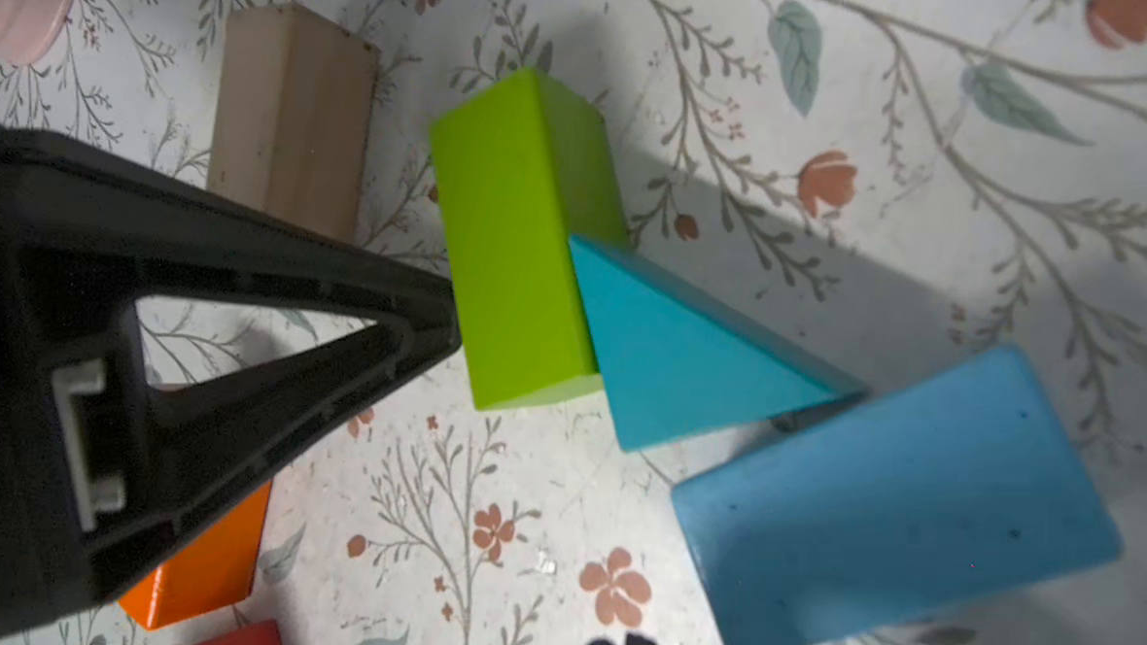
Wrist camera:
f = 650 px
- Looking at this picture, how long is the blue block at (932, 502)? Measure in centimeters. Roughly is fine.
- 6 centimetres.
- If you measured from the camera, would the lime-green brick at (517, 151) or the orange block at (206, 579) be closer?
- The lime-green brick.
